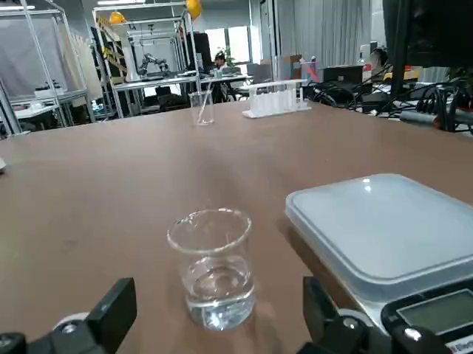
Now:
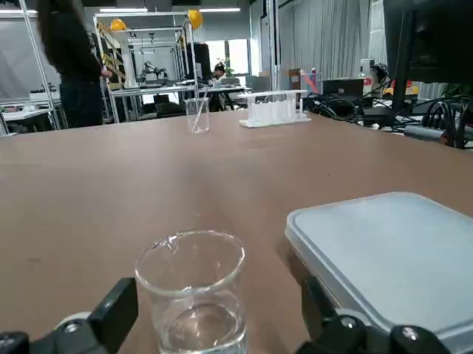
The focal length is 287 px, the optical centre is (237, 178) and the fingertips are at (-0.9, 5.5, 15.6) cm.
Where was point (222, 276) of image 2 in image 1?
[233, 240]
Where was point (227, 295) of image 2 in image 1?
[237, 260]
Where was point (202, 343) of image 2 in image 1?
[219, 295]
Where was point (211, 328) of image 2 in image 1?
[225, 285]
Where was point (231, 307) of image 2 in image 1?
[240, 268]
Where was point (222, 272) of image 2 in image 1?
[232, 238]
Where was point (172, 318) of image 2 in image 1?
[195, 278]
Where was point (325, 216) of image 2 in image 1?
[320, 196]
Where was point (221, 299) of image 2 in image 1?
[232, 263]
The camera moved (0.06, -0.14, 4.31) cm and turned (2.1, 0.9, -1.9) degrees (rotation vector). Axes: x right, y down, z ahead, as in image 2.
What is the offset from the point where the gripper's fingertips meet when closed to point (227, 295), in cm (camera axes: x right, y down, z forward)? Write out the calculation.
In image 1: (237, 260)
Lens distortion: small
With the camera's turn undone = (237, 260) rotated by (-2.1, -0.9, 1.9) degrees = (230, 271)
Parallax in y = 271 − 295 = -24 px
Pixels from centre = 271 − 178 = 93 px
Depth = (focal length × move down − pixels from centre × move ahead) ÷ parallax = (287 × (-0.14) − 93 × 4.31) ÷ (-24) = (-40.18 − 400.83) ÷ (-24) = -441.01 ÷ (-24) = 18.4 cm
Right of the camera = (x − centre x) × depth ÷ focal length = (227 − 237) × 18.4 ÷ 287 = -0.6 cm
Down from the camera = (y − centre y) × depth ÷ focal length = (295 − 178) × 18.4 ÷ 287 = 7.5 cm
Offset = (right, down, depth) − fingertips = (-0.6, 7.5, 18.4) − (-0.9, 5.5, 15.6) = (0.3, 2.0, 2.8) cm
Between the fingers? no
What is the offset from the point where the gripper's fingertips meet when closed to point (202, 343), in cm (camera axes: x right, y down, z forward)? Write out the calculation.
In image 1: (219, 295)
Lens distortion: small
With the camera's turn undone = (219, 295) rotated by (-2.1, -0.9, 1.9) degrees = (210, 307)
Parallax in y = 307 − 343 = -36 px
Pixels from centre = 307 − 178 = 129 px
Depth = (focal length × move down − pixels from centre × move ahead) ÷ parallax = (287 × (-0.14) − 129 × 4.31) ÷ (-36) = (-40.18 − 555.99) ÷ (-36) = -596.17 ÷ (-36) = 16.6 cm
Right of the camera ≈ -2.1 cm
Down from the camera ≈ 9.7 cm
Offset = (right, down, depth) − fingertips = (-2.1, 9.7, 16.6) − (-0.9, 5.5, 15.6) = (-1.2, 4.2, 1.0) cm
Between the fingers? no
